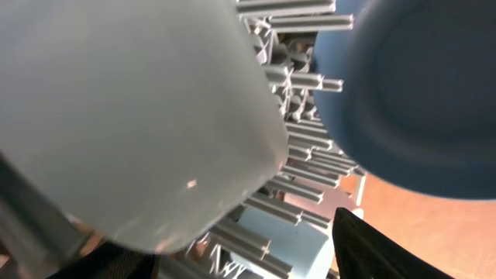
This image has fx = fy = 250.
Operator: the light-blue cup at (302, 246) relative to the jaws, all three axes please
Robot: Right: 5.2 cm, down: 11.6 cm, forward: 9.7 cm
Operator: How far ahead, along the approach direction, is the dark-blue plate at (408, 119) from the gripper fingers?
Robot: 14.8 cm
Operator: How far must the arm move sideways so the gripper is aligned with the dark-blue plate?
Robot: Right: 15.1 cm
